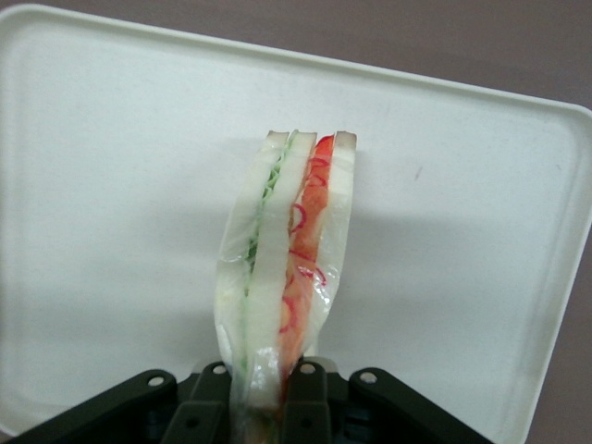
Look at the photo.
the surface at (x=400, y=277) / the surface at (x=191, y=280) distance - 137 millimeters.
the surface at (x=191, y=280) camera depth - 233 millimeters.
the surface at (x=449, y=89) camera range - 220 millimeters.
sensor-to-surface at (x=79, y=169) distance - 216 millimeters.
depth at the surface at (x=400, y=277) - 239 millimeters.
